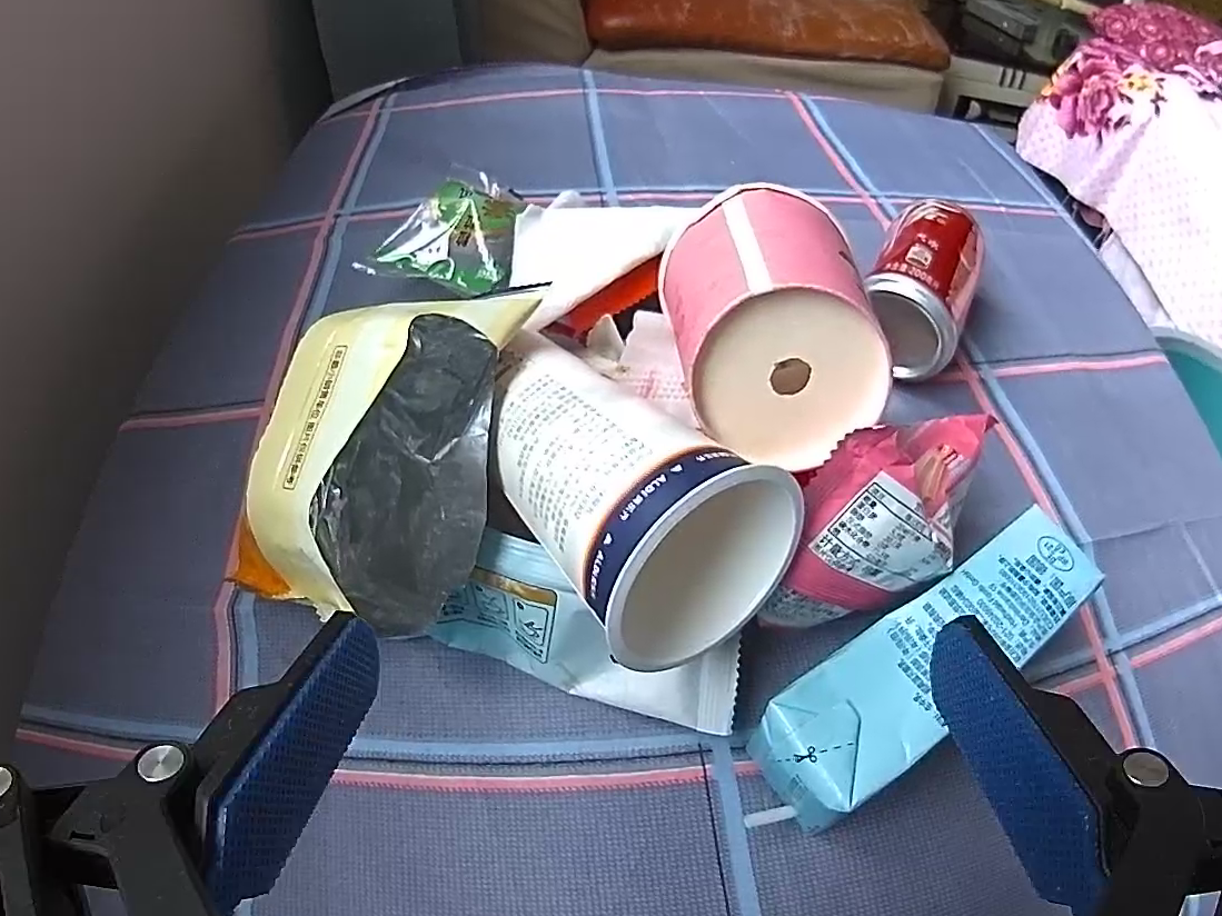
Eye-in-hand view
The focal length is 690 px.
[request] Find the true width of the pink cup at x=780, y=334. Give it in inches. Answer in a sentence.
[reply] The breadth of the pink cup at x=780, y=334 is about 2.0 in.
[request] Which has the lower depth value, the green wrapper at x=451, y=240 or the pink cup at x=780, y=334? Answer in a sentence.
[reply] Of the green wrapper at x=451, y=240 and the pink cup at x=780, y=334, the one in front from the camera's view is the pink cup.
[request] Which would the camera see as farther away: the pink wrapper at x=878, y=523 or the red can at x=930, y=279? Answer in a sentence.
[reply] Of the pink wrapper at x=878, y=523 and the red can at x=930, y=279, the camera is farther from the red can.
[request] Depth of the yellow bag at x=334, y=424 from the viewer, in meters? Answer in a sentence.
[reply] The yellow bag at x=334, y=424 appears at a camera distance of 0.175 m.
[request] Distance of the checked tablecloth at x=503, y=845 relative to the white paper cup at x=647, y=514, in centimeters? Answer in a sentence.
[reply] The distance of the white paper cup at x=647, y=514 from the checked tablecloth at x=503, y=845 is about 12.6 cm.
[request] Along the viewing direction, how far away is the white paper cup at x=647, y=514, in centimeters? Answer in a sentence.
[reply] The depth of the white paper cup at x=647, y=514 is 14.3 cm.
